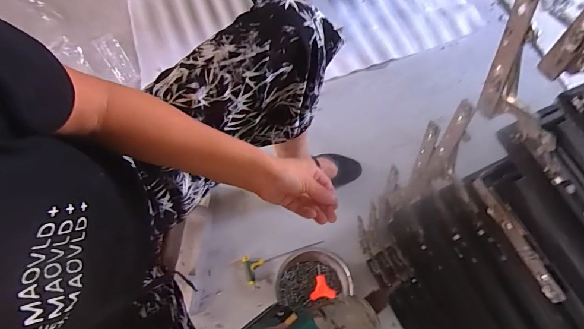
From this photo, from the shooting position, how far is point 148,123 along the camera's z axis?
1.356ft

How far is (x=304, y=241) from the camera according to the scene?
892 millimetres

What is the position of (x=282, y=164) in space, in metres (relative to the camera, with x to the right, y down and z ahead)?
(-0.012, 0.000, 0.459)

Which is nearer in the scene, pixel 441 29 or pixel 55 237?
pixel 55 237

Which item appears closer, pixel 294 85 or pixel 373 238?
pixel 294 85

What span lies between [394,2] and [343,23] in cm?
22.0

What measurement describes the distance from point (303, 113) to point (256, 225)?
15.72 inches

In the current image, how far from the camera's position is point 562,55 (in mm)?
296

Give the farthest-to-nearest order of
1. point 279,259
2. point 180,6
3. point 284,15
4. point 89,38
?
point 180,6 → point 89,38 → point 279,259 → point 284,15

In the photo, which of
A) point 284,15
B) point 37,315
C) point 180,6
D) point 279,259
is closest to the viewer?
point 37,315

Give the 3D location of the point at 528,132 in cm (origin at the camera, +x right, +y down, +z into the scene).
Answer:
(24.0, -3.3, 35.7)

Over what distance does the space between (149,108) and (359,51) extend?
84.4cm

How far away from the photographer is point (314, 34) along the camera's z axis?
0.518 metres

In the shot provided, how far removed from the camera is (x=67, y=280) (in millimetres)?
276

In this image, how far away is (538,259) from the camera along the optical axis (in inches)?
14.61

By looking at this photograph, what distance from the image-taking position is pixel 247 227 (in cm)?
89.7

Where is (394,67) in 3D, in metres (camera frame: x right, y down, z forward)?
(0.320, -0.303, 1.096)

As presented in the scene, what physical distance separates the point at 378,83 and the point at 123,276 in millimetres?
895

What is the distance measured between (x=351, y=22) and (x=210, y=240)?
0.808m

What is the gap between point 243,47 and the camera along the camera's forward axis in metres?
0.496

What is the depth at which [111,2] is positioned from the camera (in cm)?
118.6

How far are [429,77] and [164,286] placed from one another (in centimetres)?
93.5

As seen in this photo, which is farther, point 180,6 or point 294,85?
point 180,6
